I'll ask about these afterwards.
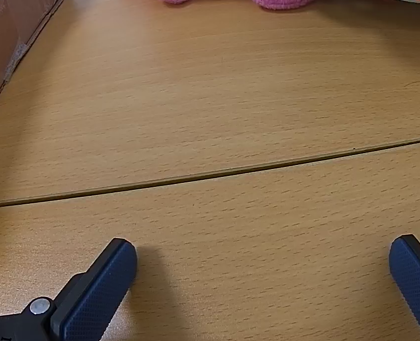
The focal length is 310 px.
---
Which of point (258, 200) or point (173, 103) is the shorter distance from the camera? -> point (258, 200)
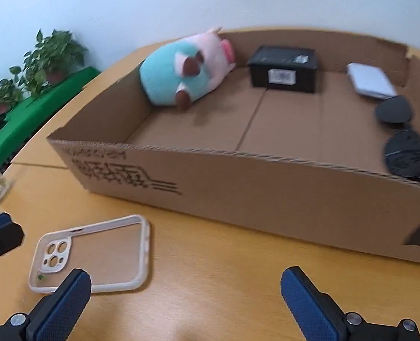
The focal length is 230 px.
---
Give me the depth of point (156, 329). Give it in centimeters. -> about 13.4 centimetres
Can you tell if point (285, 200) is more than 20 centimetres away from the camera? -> no
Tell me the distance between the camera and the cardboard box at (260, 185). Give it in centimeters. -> about 13.1 centimetres
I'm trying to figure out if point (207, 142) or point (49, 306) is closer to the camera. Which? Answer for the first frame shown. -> point (49, 306)
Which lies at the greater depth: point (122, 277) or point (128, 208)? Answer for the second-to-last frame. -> point (128, 208)
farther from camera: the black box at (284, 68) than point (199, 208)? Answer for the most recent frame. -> yes
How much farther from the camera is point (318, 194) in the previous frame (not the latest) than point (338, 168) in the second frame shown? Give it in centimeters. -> 2.4 centimetres
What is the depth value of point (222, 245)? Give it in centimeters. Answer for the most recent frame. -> about 17.6 centimetres
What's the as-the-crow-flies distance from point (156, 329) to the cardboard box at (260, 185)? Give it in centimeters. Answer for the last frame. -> about 12.4 centimetres
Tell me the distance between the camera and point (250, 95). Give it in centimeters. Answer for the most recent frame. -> about 32.4 centimetres
